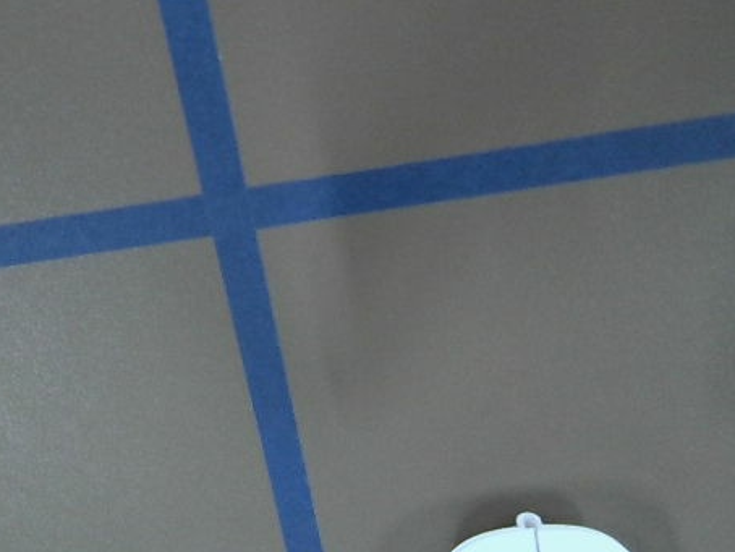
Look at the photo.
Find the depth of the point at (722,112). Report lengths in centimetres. 17.0 centimetres
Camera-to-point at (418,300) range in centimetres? 18.5 centimetres
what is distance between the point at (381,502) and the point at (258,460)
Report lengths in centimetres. 3.6 centimetres
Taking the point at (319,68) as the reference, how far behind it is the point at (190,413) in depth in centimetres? 3.2 centimetres
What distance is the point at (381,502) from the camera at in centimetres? 20.9 centimetres
